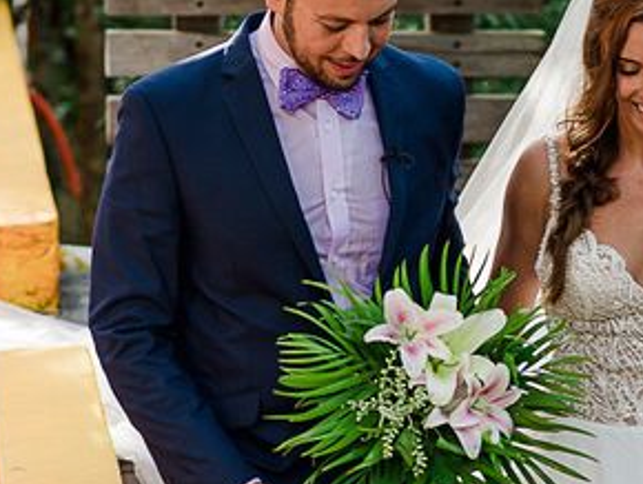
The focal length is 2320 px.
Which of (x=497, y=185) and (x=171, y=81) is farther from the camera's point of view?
(x=497, y=185)

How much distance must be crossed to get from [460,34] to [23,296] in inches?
78.3

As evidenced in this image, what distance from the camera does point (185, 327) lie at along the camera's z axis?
415 centimetres

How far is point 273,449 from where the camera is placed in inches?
161

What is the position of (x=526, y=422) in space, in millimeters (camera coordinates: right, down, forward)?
(361, 319, 4071)

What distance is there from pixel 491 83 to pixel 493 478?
15.7ft

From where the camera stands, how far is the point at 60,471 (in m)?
5.04

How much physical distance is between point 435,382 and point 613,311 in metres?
0.91

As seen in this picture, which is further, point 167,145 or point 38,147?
point 38,147

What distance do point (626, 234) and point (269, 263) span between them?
952 mm

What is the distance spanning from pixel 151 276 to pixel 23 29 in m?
8.19

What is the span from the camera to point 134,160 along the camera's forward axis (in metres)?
4.02

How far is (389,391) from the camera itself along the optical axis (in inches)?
154

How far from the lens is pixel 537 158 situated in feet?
15.5

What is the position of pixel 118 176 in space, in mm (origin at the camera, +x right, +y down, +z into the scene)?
(-349, -112, 4036)

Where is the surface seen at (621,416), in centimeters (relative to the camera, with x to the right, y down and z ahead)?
(62, 36, 476)

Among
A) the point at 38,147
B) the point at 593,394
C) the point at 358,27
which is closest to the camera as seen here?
the point at 358,27

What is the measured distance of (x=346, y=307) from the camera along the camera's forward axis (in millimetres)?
4078

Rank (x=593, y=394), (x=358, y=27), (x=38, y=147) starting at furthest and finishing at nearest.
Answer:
(x=38, y=147) > (x=593, y=394) > (x=358, y=27)

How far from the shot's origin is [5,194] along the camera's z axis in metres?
7.37

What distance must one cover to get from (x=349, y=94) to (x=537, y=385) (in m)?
0.63

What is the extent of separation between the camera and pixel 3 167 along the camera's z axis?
7.70 m

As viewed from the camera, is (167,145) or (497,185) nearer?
(167,145)
